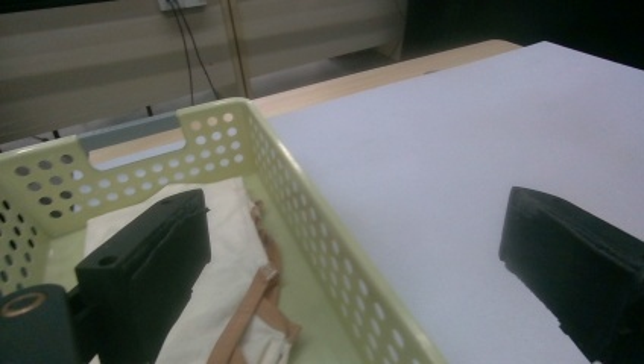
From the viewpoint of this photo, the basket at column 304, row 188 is 21.5 centimetres away.
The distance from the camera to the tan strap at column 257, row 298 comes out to 22.4 centimetres.
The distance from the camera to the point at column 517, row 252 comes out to 8.7 centimetres.
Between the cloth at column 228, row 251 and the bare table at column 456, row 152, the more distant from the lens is the bare table.
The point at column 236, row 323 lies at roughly 20.9 centimetres from the camera.
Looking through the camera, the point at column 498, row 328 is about 21.8 centimetres away.
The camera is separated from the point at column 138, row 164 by 29.5 centimetres.
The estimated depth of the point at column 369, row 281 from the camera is 16.0 centimetres.
